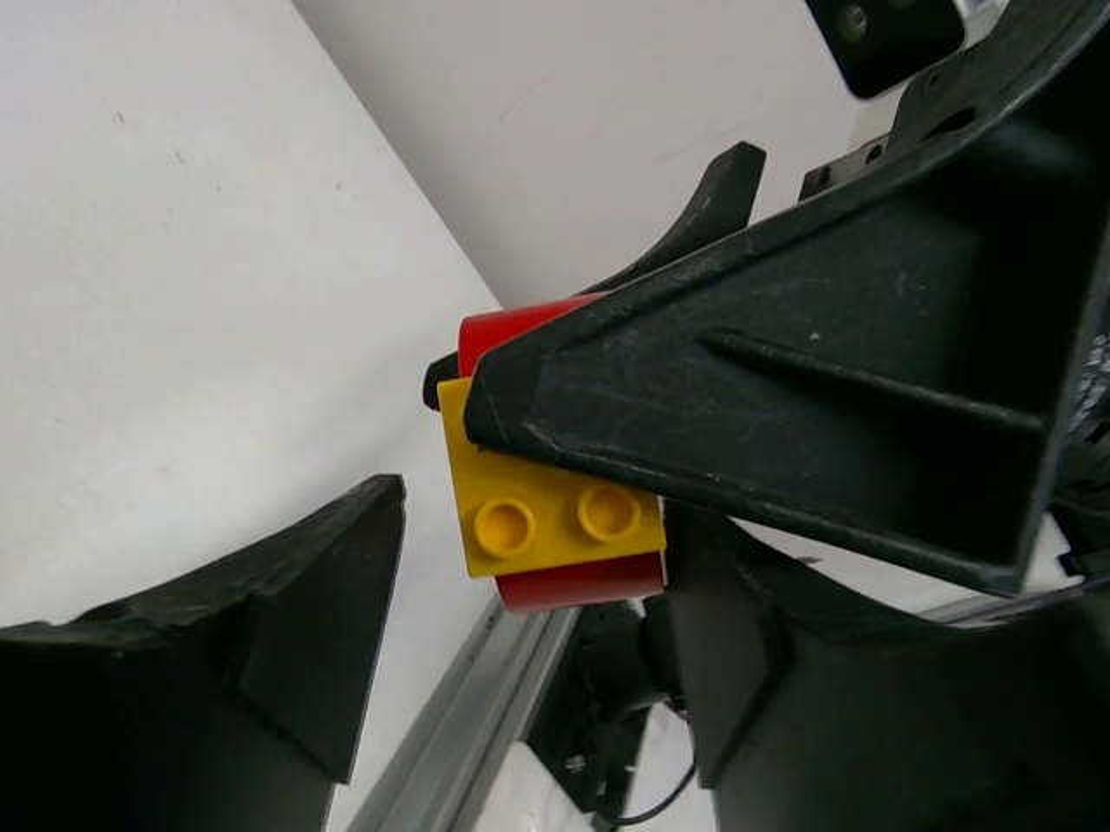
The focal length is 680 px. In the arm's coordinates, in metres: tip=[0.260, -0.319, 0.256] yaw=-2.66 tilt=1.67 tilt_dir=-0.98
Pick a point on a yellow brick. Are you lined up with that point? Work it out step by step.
Yellow brick: at (529, 515)
Going straight down, the gripper lands at: (49, 767)
Gap right in the image: about -0.022 m, after correcting for the viewing angle (in raw pixels, the point is right of the landing spot)
Gap up in the image: about -0.031 m, after correcting for the viewing angle (in raw pixels, the point is above the landing spot)
Image right, in the arm's axes = (cos(yaw), sin(yaw)) = (cos(-2.66), sin(-2.66)) = (-0.886, -0.463)
Image up, in the arm's axes = (-sin(yaw), cos(yaw)) = (0.463, -0.886)
Move = gap right * image right + gap up * image up = -0.022 * (-0.886, -0.463) + (-0.031) * (0.463, -0.886) = (0.005, 0.038) m
New position = tip + move = (0.260, -0.319) + (0.005, 0.038) = (0.265, -0.281) m
Distance to move = sqrt(0.005^2 + 0.038^2) = 0.038 m
Lined up (within 0.02 m)? 0.038 >= 0.02, so no
